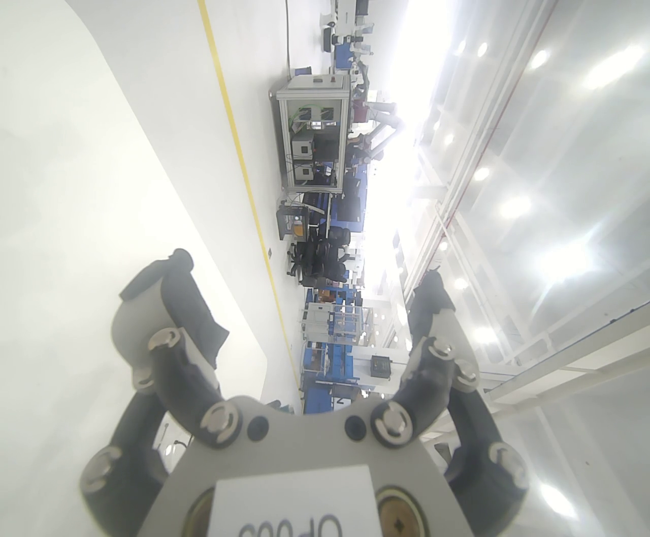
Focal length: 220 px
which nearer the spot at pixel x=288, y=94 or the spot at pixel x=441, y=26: the spot at pixel x=288, y=94
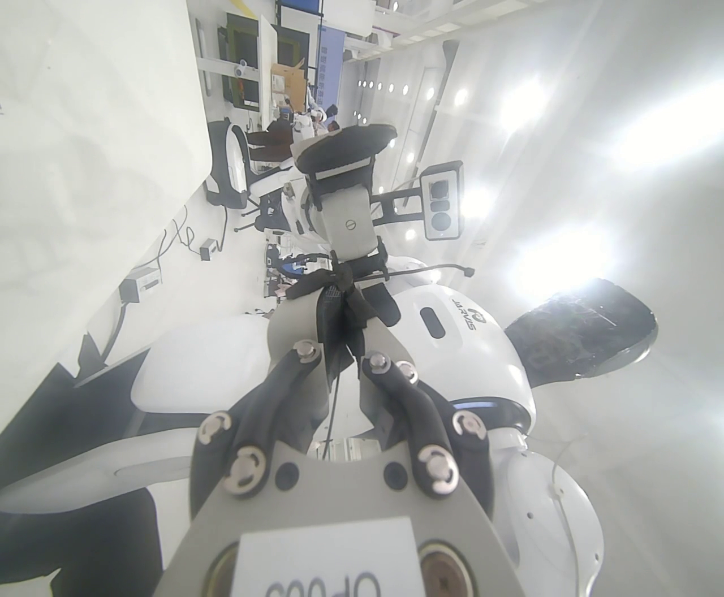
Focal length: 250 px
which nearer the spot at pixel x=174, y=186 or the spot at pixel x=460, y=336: the spot at pixel x=460, y=336
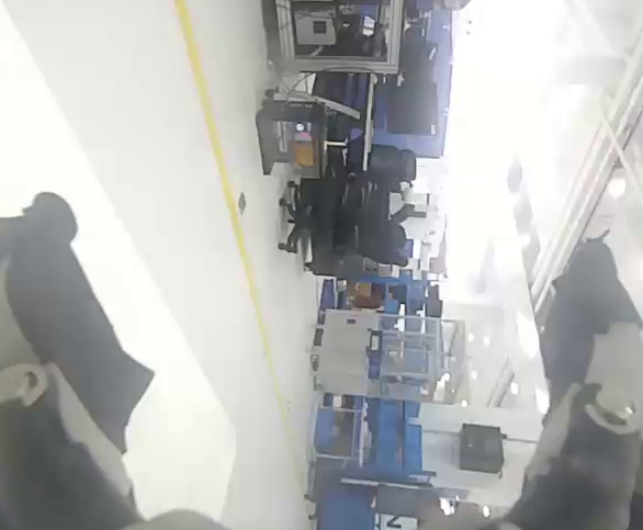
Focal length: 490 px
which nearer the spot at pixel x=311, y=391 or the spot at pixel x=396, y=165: the spot at pixel x=396, y=165
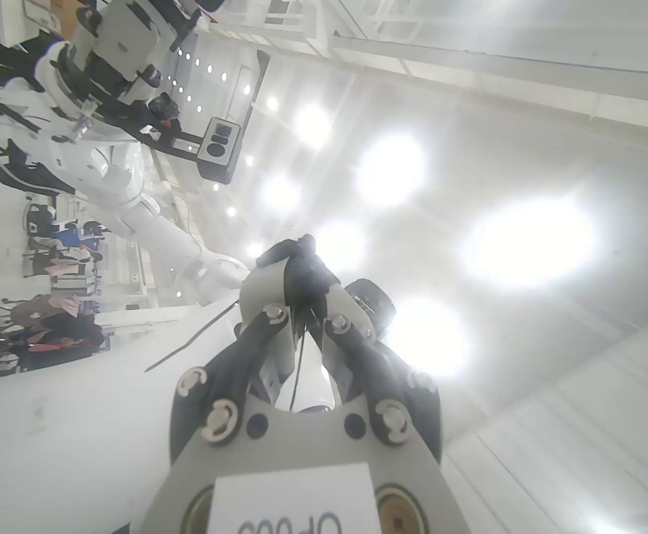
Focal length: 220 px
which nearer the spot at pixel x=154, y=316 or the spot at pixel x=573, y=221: the spot at pixel x=573, y=221
